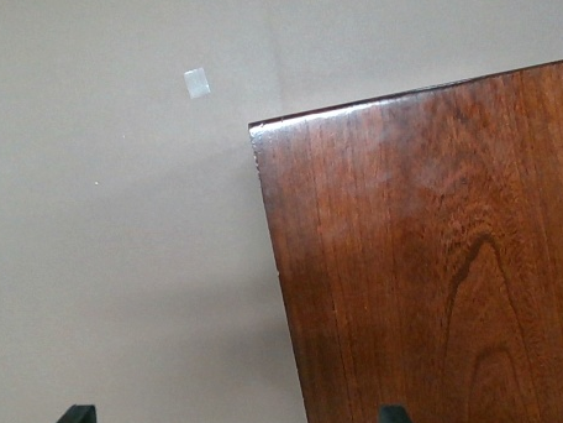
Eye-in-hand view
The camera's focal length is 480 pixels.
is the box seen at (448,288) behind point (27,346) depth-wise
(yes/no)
no
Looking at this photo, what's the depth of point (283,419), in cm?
About 59.1 centimetres from the camera.
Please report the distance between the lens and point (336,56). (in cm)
Roughly 55.2 centimetres from the viewpoint.
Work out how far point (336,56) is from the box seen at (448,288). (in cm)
That's roughly 30.6 centimetres.
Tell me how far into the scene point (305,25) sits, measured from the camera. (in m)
0.549 metres, roughly.
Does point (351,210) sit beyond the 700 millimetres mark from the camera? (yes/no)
no
